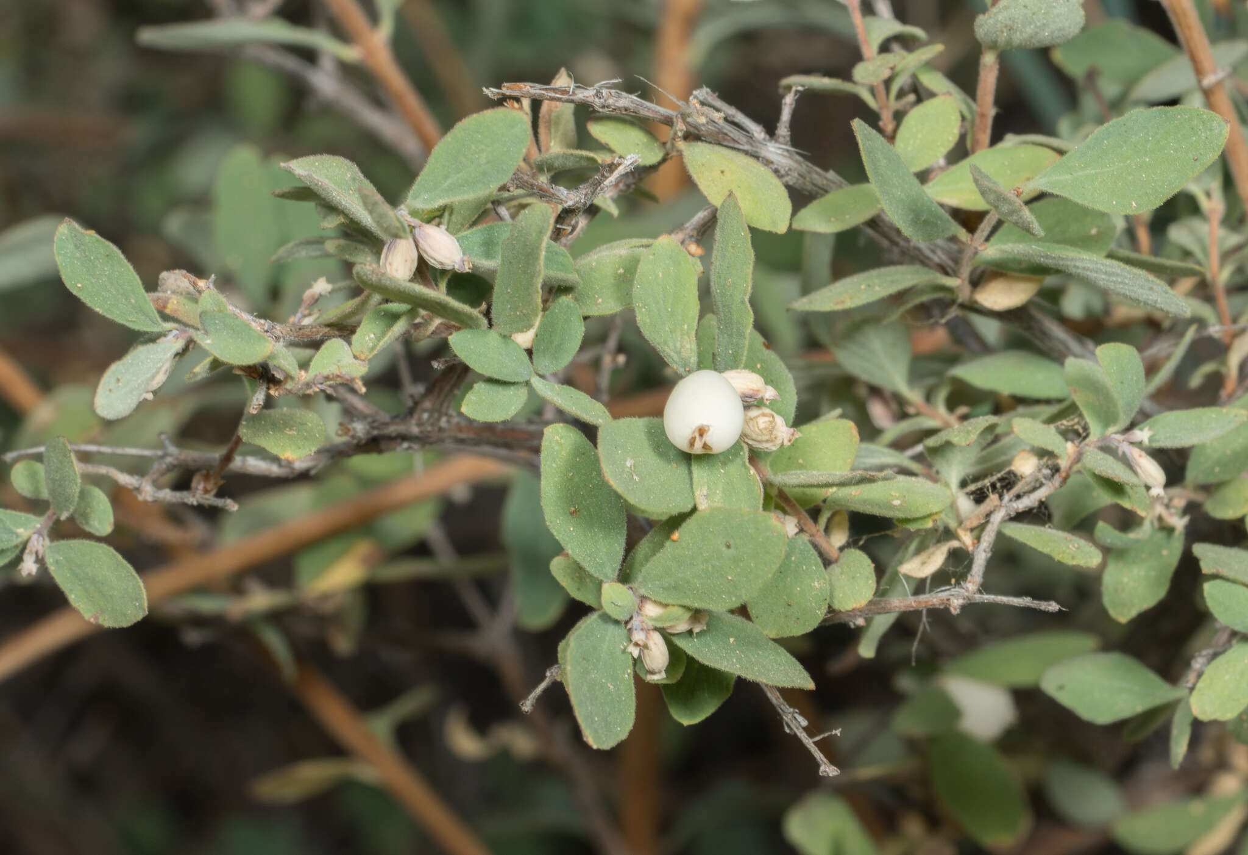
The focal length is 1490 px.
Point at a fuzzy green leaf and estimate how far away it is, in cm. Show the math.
Pixel: (1138, 158)
Edges: (1036, 189), (1226, 128)
Size in the image = sqrt((1226 - 1036)^2 + (189 - 128)^2) = 200 px
Physical size: about 1.5 cm
Distance from the camera = focal length * physical size / size in the image = 1490 * 1.5 / 200 = 11.2 cm
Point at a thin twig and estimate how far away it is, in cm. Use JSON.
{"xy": [799, 729], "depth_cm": 11.6}
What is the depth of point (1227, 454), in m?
0.130
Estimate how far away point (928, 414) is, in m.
0.145
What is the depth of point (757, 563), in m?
0.106
